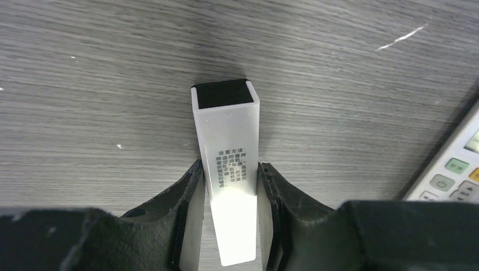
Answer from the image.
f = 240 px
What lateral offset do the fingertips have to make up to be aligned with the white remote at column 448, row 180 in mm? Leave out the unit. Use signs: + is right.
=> +159
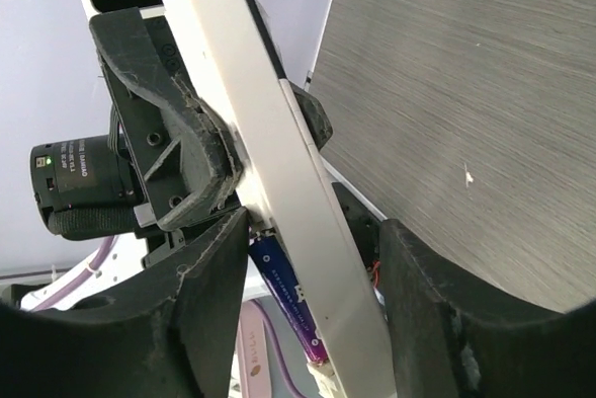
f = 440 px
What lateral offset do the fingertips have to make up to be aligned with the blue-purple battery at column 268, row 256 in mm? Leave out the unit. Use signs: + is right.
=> -13
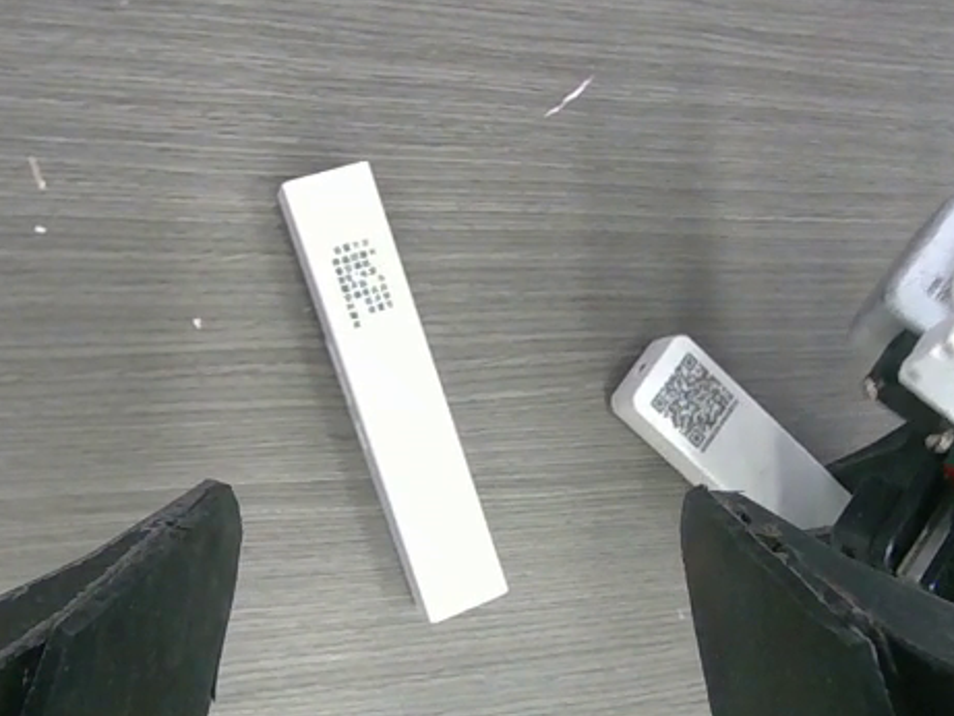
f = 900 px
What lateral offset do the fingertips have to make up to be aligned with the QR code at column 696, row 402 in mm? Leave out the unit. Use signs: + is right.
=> +78
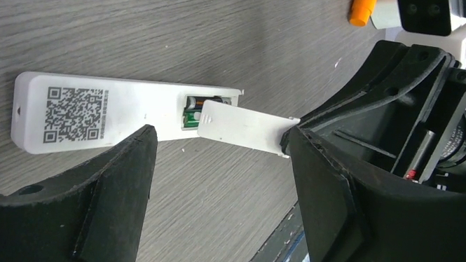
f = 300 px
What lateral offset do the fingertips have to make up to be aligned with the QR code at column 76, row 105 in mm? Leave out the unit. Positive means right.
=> -71
